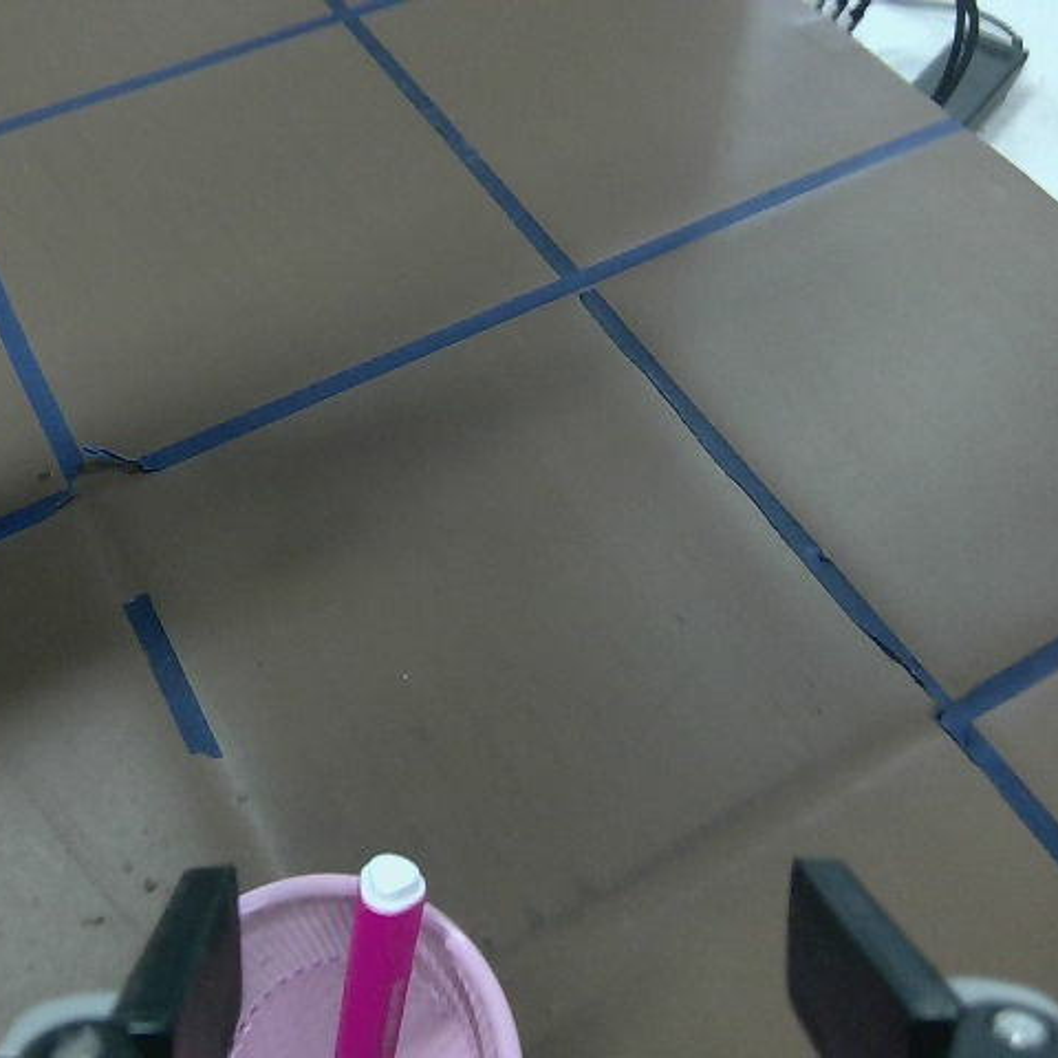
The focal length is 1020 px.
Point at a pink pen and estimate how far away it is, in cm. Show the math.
Pixel: (393, 887)
Endpoints: (351, 953), (410, 962)
Apparent size = sqrt((410 - 351)^2 + (962 - 953)^2) = 60 px
True size ≈ 1.4 cm
Distance from the camera = focal length * true size / apparent size = 1020 * 1.4 / 60 = 23.8 cm
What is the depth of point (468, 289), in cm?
47.2
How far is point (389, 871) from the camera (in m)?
0.23
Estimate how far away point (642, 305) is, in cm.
46.7
